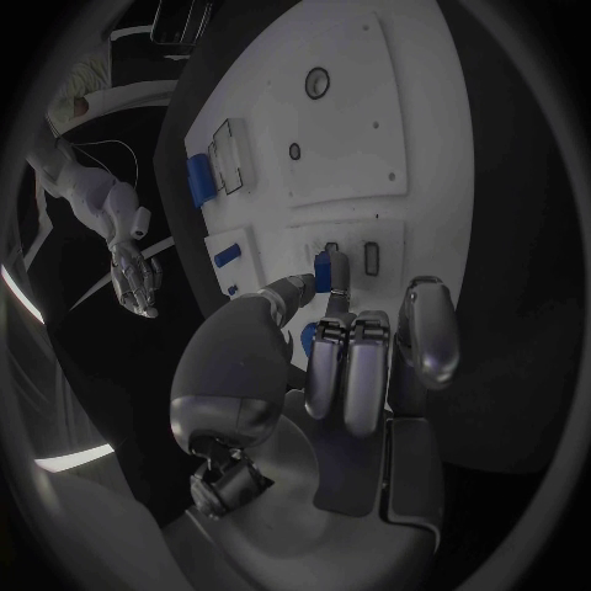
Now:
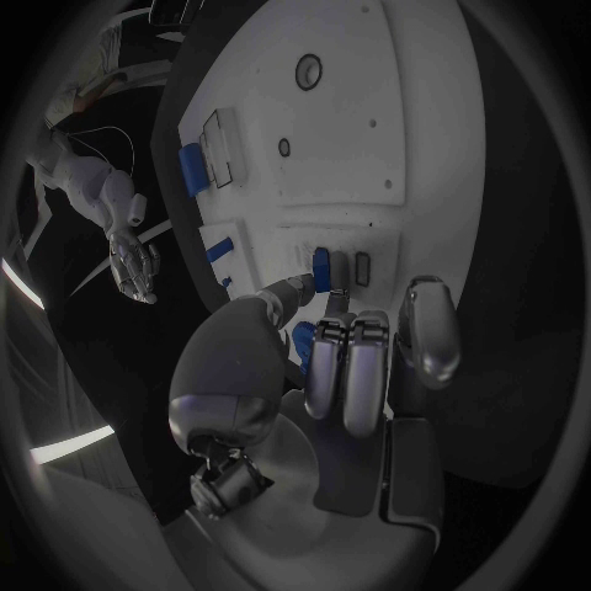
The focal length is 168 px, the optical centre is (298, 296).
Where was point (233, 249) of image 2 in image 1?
[240, 254]
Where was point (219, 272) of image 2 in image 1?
[224, 281]
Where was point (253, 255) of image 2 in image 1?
[260, 260]
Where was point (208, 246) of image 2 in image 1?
[214, 255]
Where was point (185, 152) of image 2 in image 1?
[192, 162]
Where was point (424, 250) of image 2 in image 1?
[427, 235]
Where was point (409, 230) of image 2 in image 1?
[412, 218]
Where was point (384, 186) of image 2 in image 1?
[388, 179]
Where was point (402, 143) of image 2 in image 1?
[401, 140]
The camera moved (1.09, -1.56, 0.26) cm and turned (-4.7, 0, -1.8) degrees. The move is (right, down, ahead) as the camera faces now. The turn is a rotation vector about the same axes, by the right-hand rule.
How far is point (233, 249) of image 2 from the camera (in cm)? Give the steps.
Same point in image 1: (240, 254)
Lens distortion: too large to triangulate
Estimated depth ≈ 22.4 cm
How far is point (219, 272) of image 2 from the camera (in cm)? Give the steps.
Same point in image 1: (224, 281)
Lens distortion: small
With the camera's turn undone = (224, 281) rotated by (4.7, 0, 1.8) degrees = (224, 265)
Parallax in y = 265 - 272 = -7 px, too small to triangulate
Estimated depth ≈ 29.8 cm
